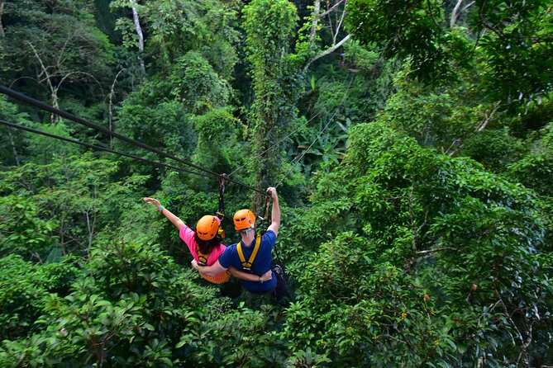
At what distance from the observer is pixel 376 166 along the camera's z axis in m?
3.84

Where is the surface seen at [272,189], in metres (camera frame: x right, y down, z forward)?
(-0.03, 0.04, 3.04)

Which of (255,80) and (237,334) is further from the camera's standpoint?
(255,80)

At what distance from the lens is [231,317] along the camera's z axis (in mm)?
2682

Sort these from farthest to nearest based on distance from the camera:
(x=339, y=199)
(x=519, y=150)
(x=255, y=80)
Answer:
(x=255, y=80)
(x=339, y=199)
(x=519, y=150)

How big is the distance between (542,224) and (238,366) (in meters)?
2.72

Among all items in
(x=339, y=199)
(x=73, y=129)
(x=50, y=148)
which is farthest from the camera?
(x=73, y=129)

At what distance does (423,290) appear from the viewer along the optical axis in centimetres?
266

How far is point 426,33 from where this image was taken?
2275mm

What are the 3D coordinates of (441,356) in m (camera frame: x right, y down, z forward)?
(0.97, 1.01, 2.14)

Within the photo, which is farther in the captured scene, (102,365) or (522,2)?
(522,2)

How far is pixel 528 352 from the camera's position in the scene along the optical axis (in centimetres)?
248

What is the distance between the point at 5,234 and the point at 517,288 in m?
5.15

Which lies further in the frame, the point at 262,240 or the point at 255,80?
the point at 255,80

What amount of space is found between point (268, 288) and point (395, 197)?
1.41 m

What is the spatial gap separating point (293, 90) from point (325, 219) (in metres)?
2.78

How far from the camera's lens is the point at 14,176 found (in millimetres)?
6332

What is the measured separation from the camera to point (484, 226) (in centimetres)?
281

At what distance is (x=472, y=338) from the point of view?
2.28m

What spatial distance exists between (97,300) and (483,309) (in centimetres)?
229

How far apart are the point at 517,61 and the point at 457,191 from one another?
1320 mm

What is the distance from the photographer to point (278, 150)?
23.3 feet

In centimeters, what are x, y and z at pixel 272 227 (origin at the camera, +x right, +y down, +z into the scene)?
(-3, 34, 288)
